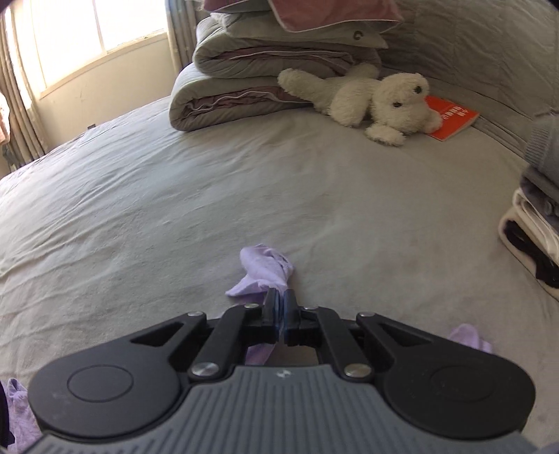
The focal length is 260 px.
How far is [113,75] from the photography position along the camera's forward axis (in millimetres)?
1610

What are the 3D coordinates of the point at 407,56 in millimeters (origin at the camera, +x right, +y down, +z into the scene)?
(363, -507, 561)

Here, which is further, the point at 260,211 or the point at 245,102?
the point at 245,102

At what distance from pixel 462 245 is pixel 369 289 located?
0.412 feet

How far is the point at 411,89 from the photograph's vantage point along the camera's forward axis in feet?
1.194

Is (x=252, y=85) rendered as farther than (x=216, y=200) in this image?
Yes

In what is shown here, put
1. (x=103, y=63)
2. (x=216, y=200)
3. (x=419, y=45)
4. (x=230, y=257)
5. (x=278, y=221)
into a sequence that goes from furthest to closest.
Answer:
(x=103, y=63) → (x=419, y=45) → (x=216, y=200) → (x=278, y=221) → (x=230, y=257)

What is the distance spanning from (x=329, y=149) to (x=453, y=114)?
1.037 ft

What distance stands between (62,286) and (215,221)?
24.7cm

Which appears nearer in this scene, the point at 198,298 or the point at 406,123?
the point at 198,298

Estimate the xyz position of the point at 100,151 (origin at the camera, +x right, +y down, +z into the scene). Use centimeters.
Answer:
(-58.7, -26.0, 66.3)

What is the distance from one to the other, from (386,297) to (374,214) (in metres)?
0.113

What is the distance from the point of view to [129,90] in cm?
175.8

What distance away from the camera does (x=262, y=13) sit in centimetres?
40.7

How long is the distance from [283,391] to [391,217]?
0.270 meters

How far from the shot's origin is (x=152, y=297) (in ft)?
0.781

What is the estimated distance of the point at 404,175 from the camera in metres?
0.335

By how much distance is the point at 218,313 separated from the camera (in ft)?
0.694

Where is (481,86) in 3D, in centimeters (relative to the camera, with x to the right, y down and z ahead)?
(46.4, -33.9, 39.7)

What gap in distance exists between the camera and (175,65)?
5.580 ft

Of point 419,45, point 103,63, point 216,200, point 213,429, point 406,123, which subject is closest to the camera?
point 213,429

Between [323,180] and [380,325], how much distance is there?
287mm

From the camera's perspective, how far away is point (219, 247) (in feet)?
0.924
